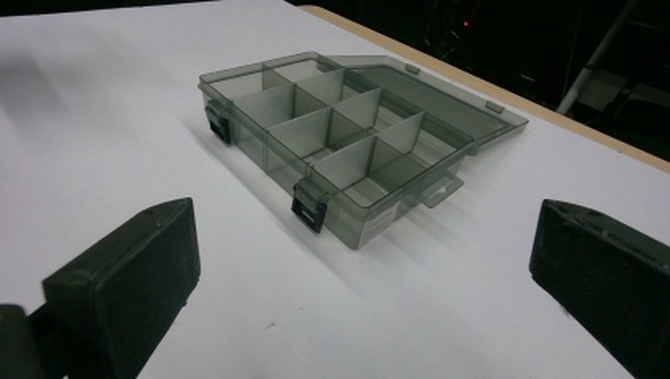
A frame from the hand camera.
**Depth check: which is nearer the camera, the surface at (517, 217) or the surface at (308, 341)?**
the surface at (308, 341)

**What depth would a depth sensor at the camera report for the surface at (149, 291) in cm? No need to be exact.**
roughly 7 centimeters

**Depth-wise, how much farther is the surface at (610, 43) than the surface at (285, 67) in cm? No need to be exact.**
roughly 88 centimeters

**Say the depth of the surface at (131, 188). Use cm. No need to be exact.**
roughly 24 centimeters

**Along the viewing direction, how far away is the surface at (647, 109) in cm? No need to be exact.**
roughly 99 centimeters

**How far are the surface at (131, 188) and the surface at (647, 109) from each other in cm? No need to be exact.**
roughly 131 centimeters

**What is the distance between the surface at (517, 217) and the surface at (285, 67), measured point to point in cm? No need to be exact.**
roughly 25 centimeters

